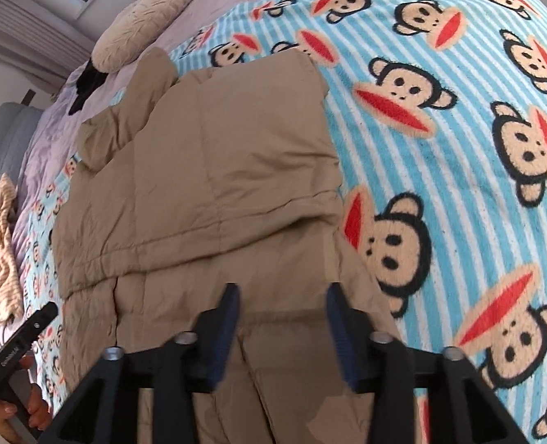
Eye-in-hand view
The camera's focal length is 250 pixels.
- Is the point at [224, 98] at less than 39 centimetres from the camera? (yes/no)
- Yes
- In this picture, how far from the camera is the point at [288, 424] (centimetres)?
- 12.1 centimetres
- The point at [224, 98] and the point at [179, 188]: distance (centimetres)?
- 8.6 centimetres
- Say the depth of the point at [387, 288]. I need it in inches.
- 5.8 inches
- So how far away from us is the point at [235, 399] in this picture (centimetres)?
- 14.0 centimetres
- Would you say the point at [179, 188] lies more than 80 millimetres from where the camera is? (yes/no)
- Yes
